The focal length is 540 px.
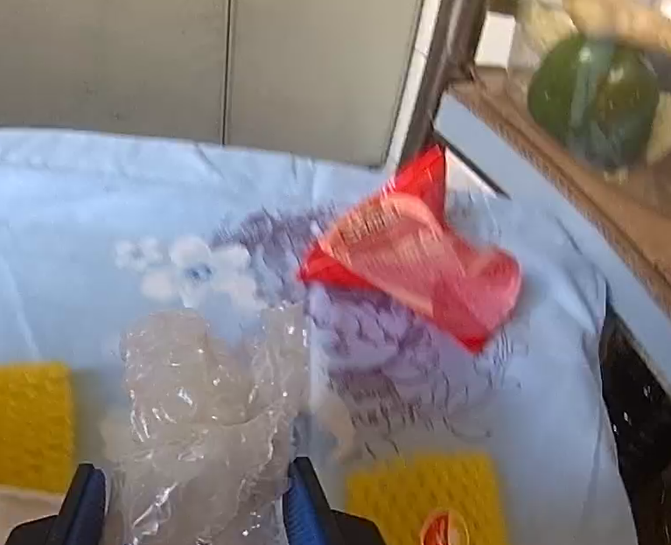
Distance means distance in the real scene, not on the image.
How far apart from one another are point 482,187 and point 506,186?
28 millimetres

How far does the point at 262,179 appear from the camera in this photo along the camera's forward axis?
0.942 ft

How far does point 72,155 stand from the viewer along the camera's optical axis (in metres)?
0.275

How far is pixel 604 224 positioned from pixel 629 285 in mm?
39

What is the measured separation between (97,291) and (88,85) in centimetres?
60.2

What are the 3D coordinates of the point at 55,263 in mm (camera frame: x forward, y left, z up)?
(231, 131, 6)

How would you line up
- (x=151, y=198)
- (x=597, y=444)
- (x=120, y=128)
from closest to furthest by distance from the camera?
(x=597, y=444), (x=151, y=198), (x=120, y=128)

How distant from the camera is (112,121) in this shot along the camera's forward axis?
2.484 ft

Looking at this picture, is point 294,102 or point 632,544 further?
point 294,102

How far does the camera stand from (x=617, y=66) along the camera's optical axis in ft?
0.965

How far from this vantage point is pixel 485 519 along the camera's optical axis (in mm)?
172

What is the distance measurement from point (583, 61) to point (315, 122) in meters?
0.716

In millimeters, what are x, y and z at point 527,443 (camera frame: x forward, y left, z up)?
(215, -86, -69)

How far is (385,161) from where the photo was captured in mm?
1158

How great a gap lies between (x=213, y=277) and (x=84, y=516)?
0.551 feet

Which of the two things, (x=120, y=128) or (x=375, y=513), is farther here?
(x=120, y=128)

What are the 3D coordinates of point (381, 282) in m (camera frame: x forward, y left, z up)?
(0.221, -0.019, -0.004)

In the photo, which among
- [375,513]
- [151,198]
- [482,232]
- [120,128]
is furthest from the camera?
[120,128]

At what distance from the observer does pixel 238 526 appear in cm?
10.2

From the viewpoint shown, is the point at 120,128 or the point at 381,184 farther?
the point at 120,128

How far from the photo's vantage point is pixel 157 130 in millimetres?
817

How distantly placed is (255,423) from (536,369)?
0.174 meters

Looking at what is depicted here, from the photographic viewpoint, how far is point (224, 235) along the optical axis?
0.263 meters
